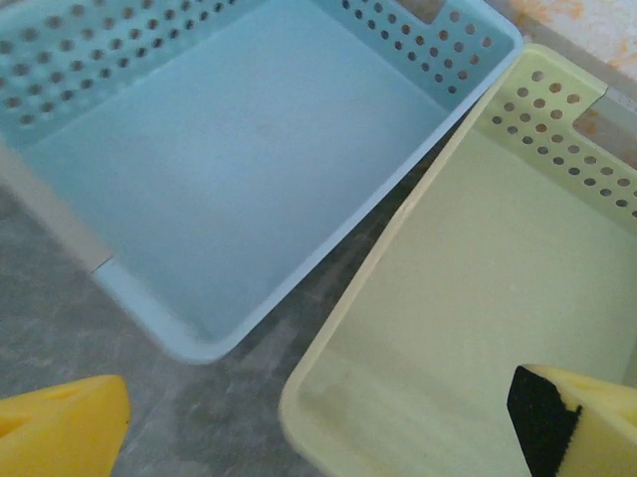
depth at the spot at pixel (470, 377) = 26.0 centimetres
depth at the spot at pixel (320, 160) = 29.9 centimetres
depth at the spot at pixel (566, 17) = 26.8 centimetres
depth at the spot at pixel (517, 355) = 27.0 centimetres
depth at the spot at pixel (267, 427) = 23.2 centimetres
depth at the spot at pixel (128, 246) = 25.3 centimetres
